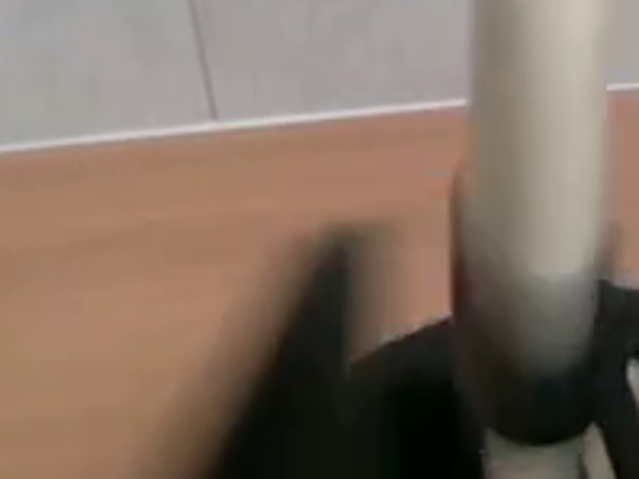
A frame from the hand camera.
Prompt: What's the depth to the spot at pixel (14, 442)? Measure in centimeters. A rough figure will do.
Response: 47 cm

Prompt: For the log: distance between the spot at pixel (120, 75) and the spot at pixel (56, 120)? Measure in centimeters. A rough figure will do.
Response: 5 cm

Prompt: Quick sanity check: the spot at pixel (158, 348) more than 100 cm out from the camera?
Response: nope

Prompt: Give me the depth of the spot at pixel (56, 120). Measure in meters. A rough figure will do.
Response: 0.69 m

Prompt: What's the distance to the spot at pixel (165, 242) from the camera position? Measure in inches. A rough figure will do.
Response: 23 in

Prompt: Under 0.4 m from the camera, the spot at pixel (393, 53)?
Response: nope

